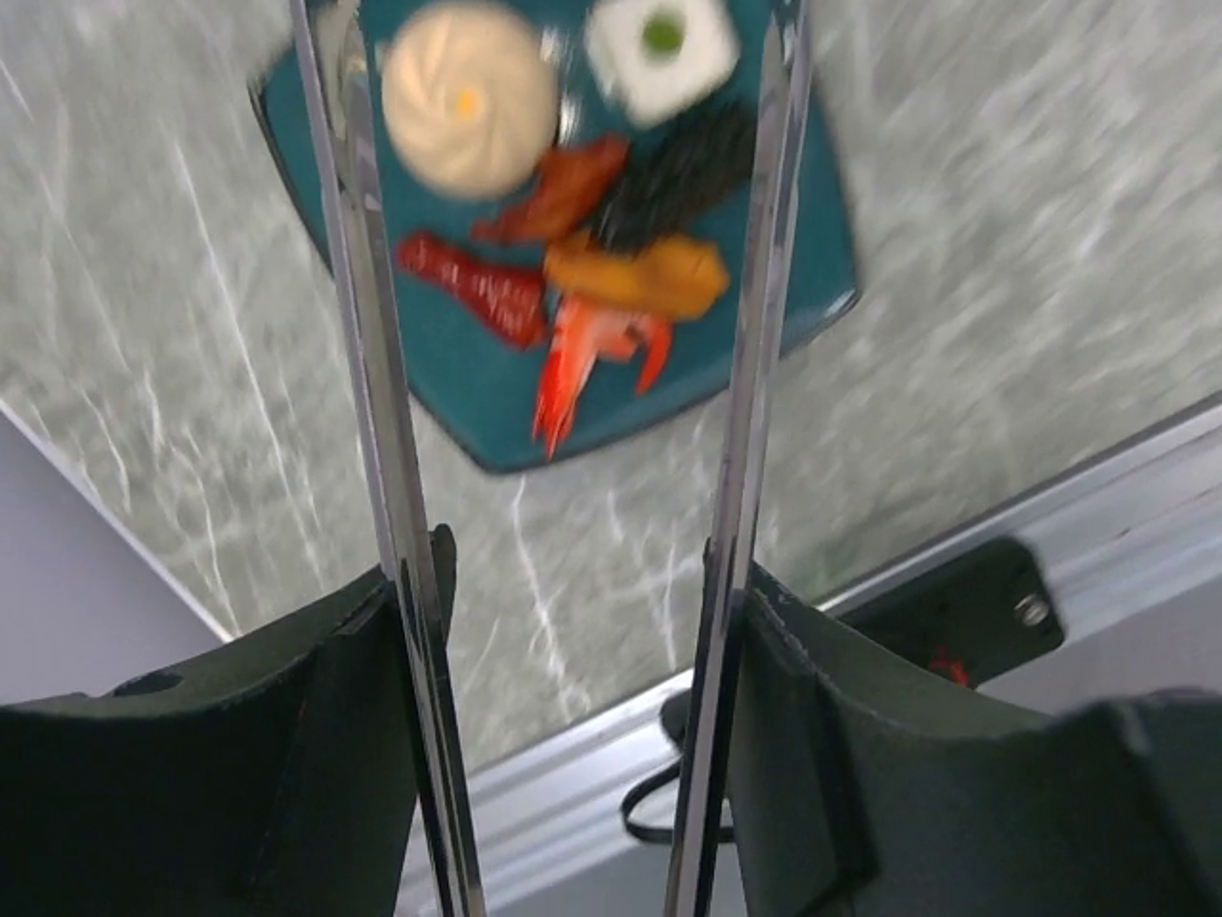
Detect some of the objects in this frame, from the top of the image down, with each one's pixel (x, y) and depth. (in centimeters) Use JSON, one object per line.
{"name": "round beige toy", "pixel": [470, 100], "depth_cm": 23.4}
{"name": "dark green toy vegetable", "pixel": [707, 155], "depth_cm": 25.9}
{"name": "teal tray", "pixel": [482, 392], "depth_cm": 29.7}

